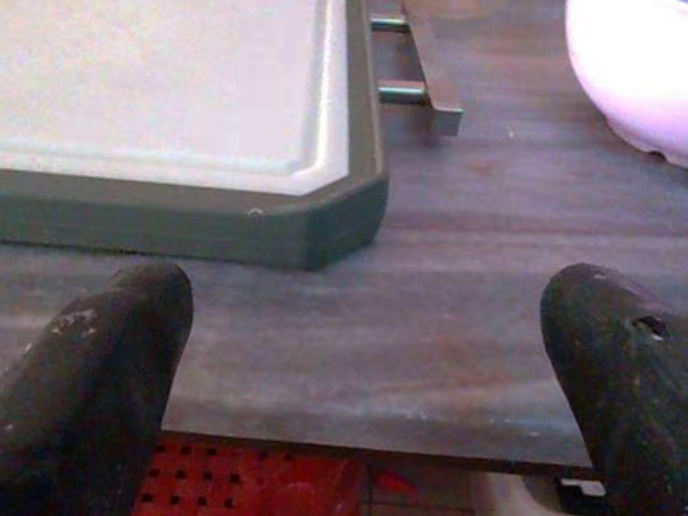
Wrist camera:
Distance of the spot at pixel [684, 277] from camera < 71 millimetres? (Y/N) N
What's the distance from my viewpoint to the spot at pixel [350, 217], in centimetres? 15.5 centimetres
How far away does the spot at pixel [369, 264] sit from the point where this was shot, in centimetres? 16.1 centimetres
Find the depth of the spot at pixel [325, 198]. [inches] 5.8 inches
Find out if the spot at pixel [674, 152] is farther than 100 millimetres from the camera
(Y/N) Y
